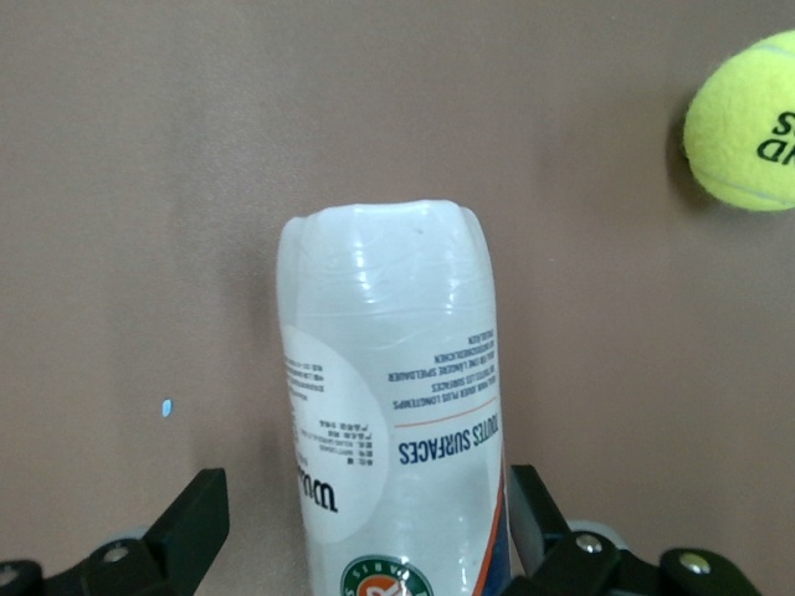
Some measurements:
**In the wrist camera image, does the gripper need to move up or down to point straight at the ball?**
up

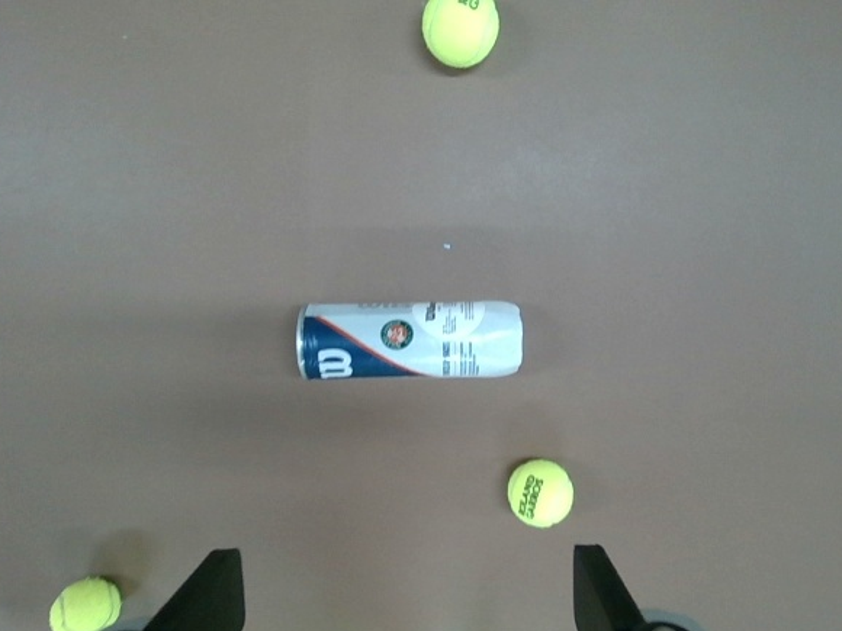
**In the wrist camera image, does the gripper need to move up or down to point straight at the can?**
up

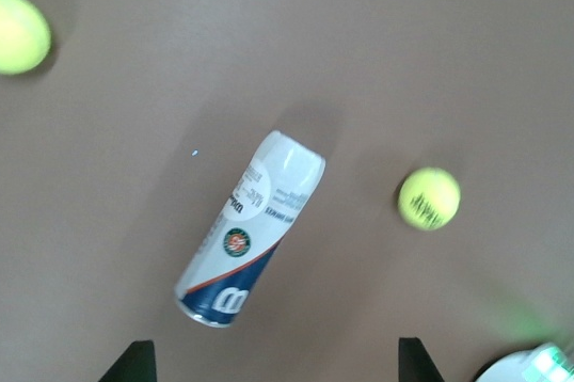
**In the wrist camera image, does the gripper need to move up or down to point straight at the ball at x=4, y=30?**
up

